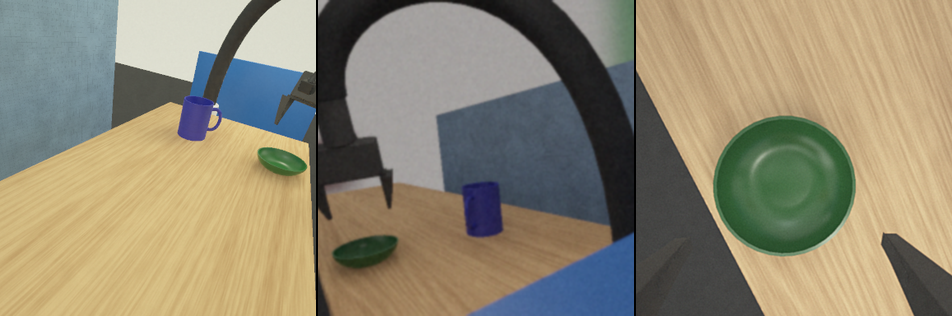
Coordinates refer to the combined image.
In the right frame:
Q: Lateral shift needed to align the end effector with the bowl? No need to be exact. Spell it out.
A: Left eight millimetres
Q: Find the depth of the bowl. No need to be exact. Spell it out.
A: Two hundred one millimetres
